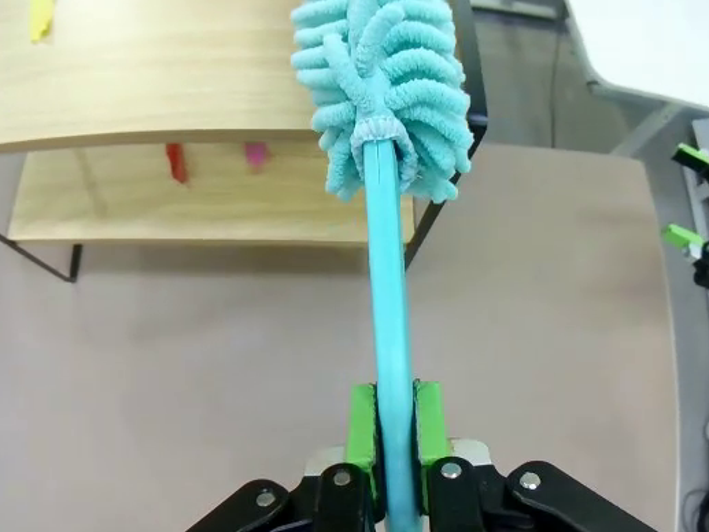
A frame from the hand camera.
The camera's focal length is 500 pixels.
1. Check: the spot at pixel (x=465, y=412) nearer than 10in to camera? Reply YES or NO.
NO.
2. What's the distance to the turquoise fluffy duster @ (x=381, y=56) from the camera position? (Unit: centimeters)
Around 13.5cm.
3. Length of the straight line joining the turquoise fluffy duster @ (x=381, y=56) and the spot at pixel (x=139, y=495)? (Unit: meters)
Around 0.553m.
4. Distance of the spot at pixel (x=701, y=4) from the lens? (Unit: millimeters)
Around 846mm.
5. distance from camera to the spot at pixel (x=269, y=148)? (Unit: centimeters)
Around 45.2cm.
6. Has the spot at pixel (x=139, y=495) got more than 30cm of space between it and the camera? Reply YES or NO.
YES.
